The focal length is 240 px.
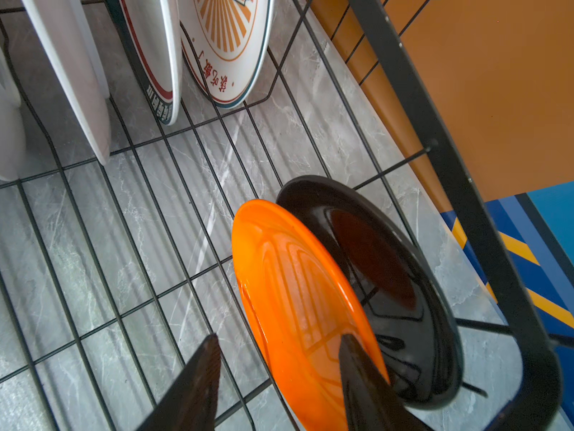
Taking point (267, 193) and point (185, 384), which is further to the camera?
point (267, 193)

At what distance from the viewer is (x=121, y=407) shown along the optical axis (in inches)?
7.39

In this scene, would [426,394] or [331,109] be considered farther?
[331,109]

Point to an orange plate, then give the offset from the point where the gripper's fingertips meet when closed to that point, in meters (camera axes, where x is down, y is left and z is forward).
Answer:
[294, 291], offset (-0.004, -0.007, 0.055)

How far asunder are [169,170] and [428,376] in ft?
0.78

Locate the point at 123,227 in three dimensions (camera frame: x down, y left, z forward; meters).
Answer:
(0.009, 0.142, 0.209)

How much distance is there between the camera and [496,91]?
0.23 m

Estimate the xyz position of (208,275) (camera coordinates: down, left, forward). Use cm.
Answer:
(5.1, 7.2, 22.1)

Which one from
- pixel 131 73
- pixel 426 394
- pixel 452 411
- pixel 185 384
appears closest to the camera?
pixel 185 384

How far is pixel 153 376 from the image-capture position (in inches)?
7.75

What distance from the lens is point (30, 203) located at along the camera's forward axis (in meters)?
0.19

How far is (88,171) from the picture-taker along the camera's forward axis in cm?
20.8

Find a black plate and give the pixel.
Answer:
(387,276)

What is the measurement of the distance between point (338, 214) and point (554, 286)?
308 mm

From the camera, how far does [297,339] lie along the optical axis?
0.536 ft

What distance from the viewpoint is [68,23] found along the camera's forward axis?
104 millimetres

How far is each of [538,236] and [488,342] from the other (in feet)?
0.43

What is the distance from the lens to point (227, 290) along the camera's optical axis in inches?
8.82

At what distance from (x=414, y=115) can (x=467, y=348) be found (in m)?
0.29
